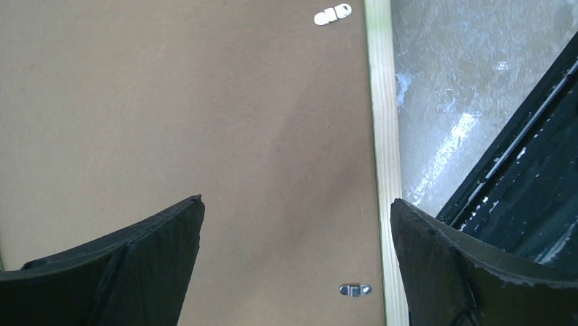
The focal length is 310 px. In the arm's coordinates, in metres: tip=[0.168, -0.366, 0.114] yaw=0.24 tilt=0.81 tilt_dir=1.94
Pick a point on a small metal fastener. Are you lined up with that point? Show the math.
Small metal fastener: pixel (355, 291)
Spot straight below the gripper: (318, 179)
Offset right in the picture ~ 0.030 m
Offset up in the picture ~ -0.088 m
Picture right, in the arm's axes = (cos(yaw), sin(yaw)) = (cos(0.24), sin(0.24)) = (0.971, 0.238)
Picture up, in the arm's axes = (-sin(yaw), cos(yaw)) = (-0.238, 0.971)
Move = offset right * picture right + offset up * picture up = 0.030 * (0.971, 0.238) + (-0.088) * (-0.238, 0.971) = (0.050, -0.078) m
Goal = tip + move = (0.168, -0.366) + (0.050, -0.078) = (0.218, -0.444) m
Length of the move = sqrt(0.050**2 + (-0.078)**2) = 0.093 m
Lined up (within 0.02 m)? 0.093 >= 0.02, so no
